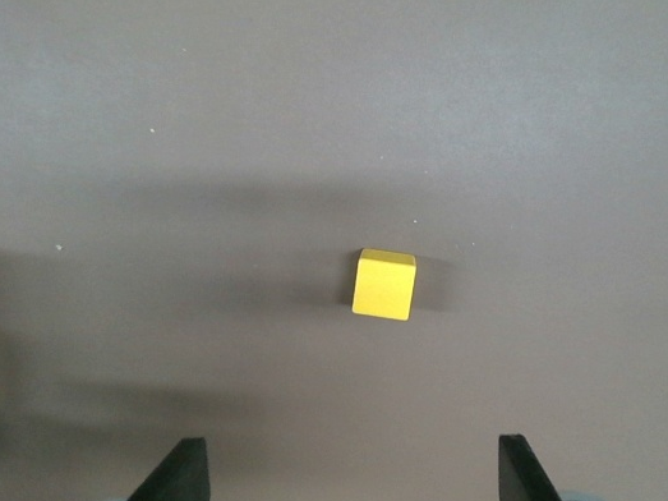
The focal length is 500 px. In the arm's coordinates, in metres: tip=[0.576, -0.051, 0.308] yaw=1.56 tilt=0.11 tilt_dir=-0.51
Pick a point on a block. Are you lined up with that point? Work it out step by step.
Block: pixel (383, 284)
Where the gripper would land: (386, 269)
Gap right in the picture ≈ -0.003 m
Gap up in the picture ≈ -0.013 m
Picture right, in the arm's axes = (cos(yaw), sin(yaw)) = (cos(1.56), sin(1.56)) = (0.011, 1.000)
Picture up, in the arm's axes = (-sin(yaw), cos(yaw)) = (-1.000, 0.011)
Move = gap right × picture right + gap up × picture up = -0.003 × (0.011, 1.000) + (-0.013) × (-1.000, 0.011) = (0.013, -0.003) m
Target = tip + move = (0.576, -0.051) + (0.013, -0.003) = (0.589, -0.054) m
Length of the move = √(0.013² + (-0.003)²) = 0.013 m
Lined up (within 0.02 m)? 0.013 < 0.02, so yes
